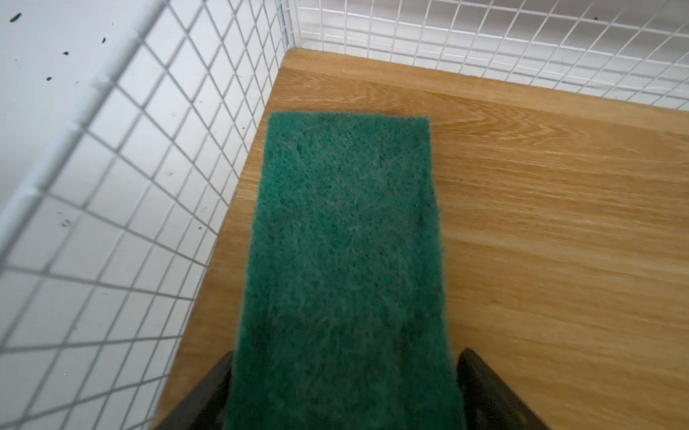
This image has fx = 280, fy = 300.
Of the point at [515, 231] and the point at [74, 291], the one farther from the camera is the point at [515, 231].
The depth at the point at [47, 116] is 158 millimeters.
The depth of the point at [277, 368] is 82 millimeters.
